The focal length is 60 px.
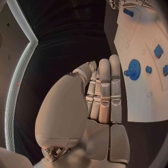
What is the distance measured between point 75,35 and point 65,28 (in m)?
0.358

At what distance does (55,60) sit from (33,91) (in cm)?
56.7

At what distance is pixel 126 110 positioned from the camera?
203mm

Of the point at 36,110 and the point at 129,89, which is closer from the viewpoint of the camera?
the point at 129,89

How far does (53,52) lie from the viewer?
0.881 meters

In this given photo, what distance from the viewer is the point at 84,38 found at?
920 mm

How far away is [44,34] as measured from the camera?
107.5 cm

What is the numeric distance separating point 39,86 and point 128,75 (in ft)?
3.324

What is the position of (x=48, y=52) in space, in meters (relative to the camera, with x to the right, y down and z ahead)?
(-0.673, -0.485, 0.894)

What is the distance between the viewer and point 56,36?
3.331 feet

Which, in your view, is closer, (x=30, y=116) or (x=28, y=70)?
(x=30, y=116)

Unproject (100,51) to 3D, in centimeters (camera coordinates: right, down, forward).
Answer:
(26.7, -40.7, 82.0)

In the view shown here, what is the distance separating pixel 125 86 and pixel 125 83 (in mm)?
14

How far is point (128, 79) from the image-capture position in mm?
205

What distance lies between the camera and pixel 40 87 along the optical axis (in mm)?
708

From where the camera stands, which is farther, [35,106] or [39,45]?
[39,45]

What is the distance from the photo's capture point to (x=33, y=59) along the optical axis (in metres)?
0.900

